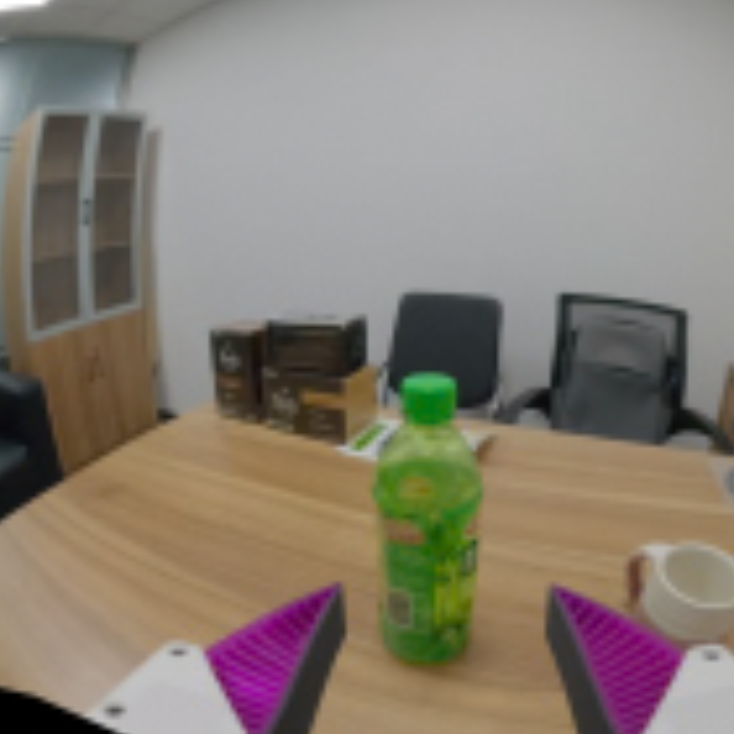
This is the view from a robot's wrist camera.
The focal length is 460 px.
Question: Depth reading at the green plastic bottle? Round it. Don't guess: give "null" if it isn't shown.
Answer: Around 0.25m.

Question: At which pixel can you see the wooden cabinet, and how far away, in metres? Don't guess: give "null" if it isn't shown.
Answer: x=86, y=285, 2.26m

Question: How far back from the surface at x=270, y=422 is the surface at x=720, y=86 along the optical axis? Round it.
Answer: That's about 0.34m.

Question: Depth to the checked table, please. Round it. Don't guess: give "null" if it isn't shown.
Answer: null

